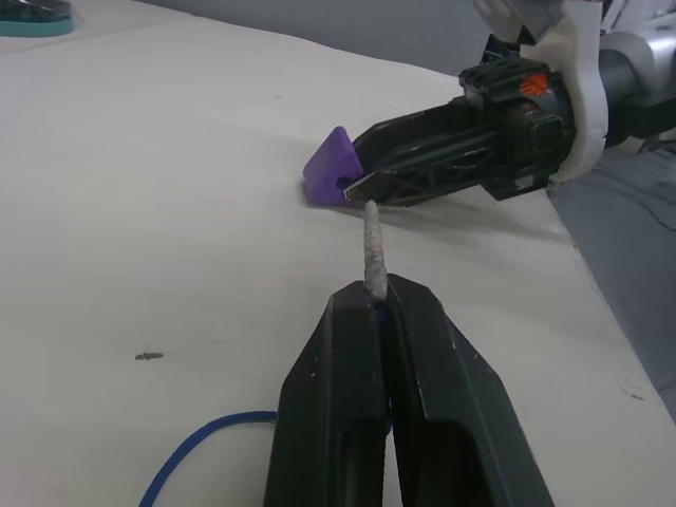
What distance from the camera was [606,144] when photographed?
19.2 centimetres

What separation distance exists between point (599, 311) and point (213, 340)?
159mm

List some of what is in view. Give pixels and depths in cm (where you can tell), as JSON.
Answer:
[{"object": "purple block", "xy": [330, 172], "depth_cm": 19.1}, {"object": "dark blue cord", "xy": [193, 438]}]

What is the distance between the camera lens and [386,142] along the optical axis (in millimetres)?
205

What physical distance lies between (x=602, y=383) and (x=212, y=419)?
0.131 m

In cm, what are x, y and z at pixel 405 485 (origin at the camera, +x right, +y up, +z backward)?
(1.1, -3.7, -6.6)

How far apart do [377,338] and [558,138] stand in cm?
15.0

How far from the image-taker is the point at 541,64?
0.577 feet

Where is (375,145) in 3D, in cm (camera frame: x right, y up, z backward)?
(1.8, 5.2, -20.4)

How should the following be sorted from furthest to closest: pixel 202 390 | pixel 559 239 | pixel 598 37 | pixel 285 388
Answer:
pixel 559 239 → pixel 598 37 → pixel 202 390 → pixel 285 388

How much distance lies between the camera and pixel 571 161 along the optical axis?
0.186m

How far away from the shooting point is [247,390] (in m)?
0.117

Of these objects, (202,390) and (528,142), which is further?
(528,142)

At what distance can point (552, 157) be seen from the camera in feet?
0.596

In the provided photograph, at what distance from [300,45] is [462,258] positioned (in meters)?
0.430

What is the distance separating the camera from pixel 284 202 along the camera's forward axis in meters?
0.201

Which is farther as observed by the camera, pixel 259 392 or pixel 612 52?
pixel 612 52

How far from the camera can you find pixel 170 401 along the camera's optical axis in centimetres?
11.0
